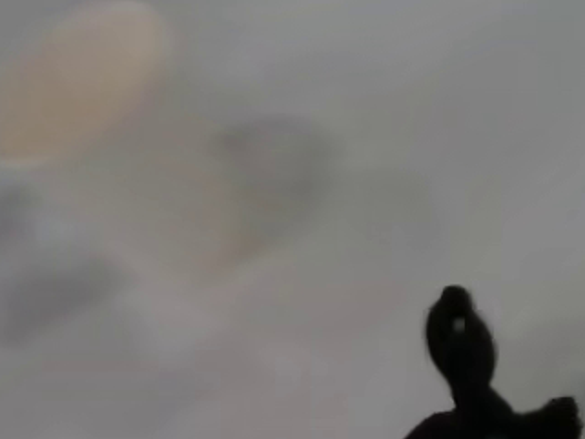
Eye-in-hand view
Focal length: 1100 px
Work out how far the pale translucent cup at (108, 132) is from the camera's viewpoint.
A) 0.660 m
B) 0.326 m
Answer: B) 0.326 m
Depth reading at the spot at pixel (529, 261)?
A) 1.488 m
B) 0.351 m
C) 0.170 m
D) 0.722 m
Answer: B) 0.351 m
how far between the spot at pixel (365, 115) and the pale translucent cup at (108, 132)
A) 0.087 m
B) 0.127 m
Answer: B) 0.127 m
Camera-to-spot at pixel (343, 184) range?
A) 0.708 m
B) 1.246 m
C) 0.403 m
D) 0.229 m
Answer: C) 0.403 m
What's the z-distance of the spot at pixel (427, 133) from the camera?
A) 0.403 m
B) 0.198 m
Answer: A) 0.403 m
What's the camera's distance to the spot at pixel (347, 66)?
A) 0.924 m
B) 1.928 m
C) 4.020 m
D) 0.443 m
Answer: D) 0.443 m
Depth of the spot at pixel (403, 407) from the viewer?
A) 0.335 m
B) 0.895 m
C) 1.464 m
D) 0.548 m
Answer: A) 0.335 m
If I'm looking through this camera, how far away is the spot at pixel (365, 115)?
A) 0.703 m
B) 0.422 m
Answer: B) 0.422 m
